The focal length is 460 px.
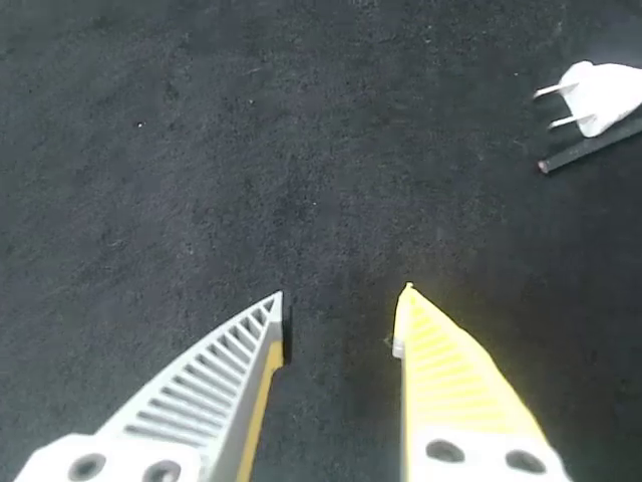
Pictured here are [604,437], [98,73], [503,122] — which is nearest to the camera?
[604,437]

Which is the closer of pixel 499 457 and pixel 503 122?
pixel 499 457

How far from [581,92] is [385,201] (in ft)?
0.24

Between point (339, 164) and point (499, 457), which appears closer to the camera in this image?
point (499, 457)

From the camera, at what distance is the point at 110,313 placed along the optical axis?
16.5 centimetres

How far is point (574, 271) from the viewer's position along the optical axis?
15.1 centimetres

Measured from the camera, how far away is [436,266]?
0.16 metres

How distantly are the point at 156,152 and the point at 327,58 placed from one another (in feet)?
0.24

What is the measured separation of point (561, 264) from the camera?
152 millimetres

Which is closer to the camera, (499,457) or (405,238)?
(499,457)

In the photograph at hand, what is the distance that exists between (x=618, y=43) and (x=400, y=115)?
8.2cm

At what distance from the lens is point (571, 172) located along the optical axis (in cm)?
15.7

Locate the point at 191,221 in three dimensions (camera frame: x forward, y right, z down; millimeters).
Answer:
(168, -44, -5)

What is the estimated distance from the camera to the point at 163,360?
0.16 meters

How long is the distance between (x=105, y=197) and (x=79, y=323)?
4.7cm

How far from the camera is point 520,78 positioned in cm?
16.5

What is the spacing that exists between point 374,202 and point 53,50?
146mm

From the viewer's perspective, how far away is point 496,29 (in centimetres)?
17.0

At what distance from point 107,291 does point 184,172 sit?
52 millimetres

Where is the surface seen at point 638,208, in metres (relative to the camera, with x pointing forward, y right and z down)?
(0.153, 0.110, -0.009)

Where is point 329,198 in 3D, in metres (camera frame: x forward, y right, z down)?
(0.164, 0.007, -0.013)

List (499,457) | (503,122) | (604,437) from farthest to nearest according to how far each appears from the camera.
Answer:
(503,122) → (604,437) → (499,457)

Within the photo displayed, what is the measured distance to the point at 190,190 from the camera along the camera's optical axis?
17.0 cm
